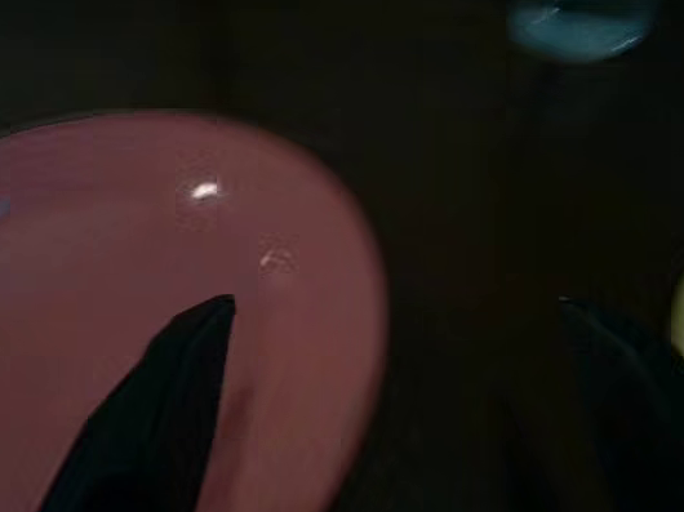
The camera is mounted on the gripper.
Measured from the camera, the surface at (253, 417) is 15 centimetres away.
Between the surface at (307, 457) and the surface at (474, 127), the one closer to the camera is the surface at (307, 457).
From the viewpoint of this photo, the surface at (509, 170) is 24 centimetres away.
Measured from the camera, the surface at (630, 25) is 32 centimetres away.
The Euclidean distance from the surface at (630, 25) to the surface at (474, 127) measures 15 centimetres.
